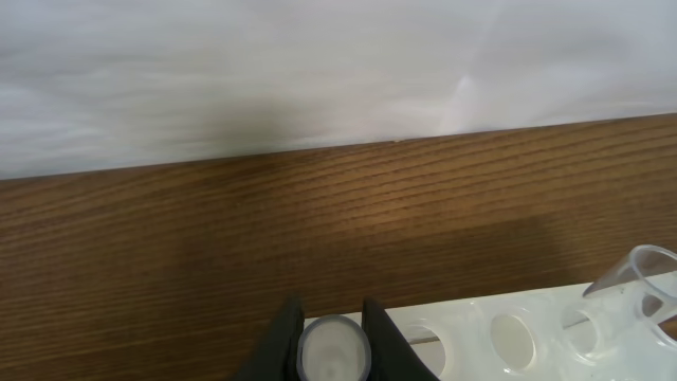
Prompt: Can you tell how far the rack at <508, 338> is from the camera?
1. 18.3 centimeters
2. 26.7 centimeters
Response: 1

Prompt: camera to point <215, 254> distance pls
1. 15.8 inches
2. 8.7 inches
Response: 2

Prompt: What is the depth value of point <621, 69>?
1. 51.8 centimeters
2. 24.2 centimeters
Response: 2

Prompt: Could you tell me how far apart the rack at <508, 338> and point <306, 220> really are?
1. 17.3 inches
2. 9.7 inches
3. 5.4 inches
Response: 3

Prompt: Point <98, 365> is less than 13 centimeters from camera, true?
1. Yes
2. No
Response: 2

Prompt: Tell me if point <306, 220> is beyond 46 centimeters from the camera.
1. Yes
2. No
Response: 2

